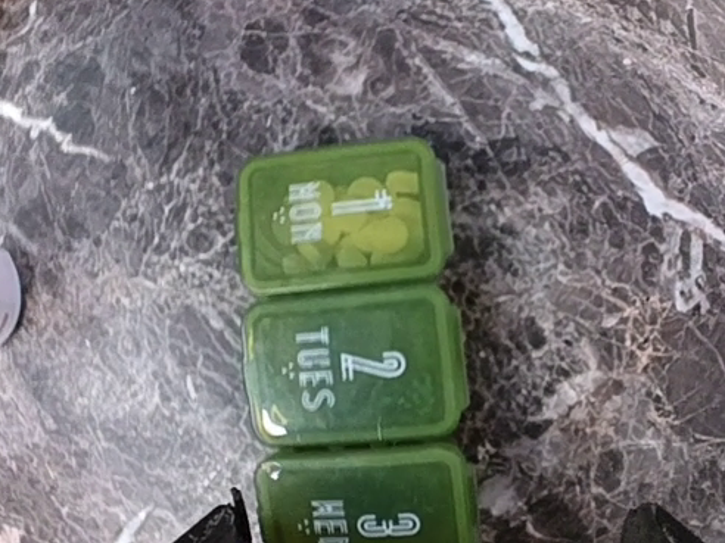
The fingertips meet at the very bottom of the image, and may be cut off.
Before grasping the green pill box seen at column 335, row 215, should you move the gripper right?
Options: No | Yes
No
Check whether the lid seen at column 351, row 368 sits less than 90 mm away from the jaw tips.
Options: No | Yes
Yes
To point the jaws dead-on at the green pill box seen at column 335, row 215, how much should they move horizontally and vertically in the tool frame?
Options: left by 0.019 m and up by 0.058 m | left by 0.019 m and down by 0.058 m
left by 0.019 m and up by 0.058 m
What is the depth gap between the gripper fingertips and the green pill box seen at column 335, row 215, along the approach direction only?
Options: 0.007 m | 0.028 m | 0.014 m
0.028 m
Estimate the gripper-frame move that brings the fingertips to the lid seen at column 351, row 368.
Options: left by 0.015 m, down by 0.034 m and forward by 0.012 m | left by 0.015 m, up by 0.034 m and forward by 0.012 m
left by 0.015 m, up by 0.034 m and forward by 0.012 m
